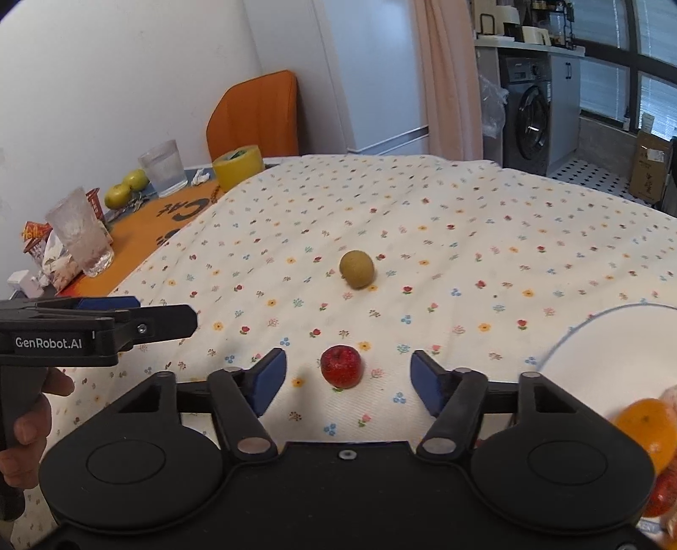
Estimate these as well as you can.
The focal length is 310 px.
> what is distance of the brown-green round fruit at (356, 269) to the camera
The estimated depth of the brown-green round fruit at (356, 269) from the camera is 0.226 meters.
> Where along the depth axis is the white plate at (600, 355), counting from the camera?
From where the picture was taken, the white plate at (600, 355) is about 0.120 meters away.
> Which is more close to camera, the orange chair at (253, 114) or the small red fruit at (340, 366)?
Weighing the orange chair at (253, 114) against the small red fruit at (340, 366) for camera distance, the nearer is the small red fruit.
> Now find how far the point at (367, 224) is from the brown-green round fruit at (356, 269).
The distance of the brown-green round fruit at (356, 269) from the point at (367, 224) is about 0.077 meters.
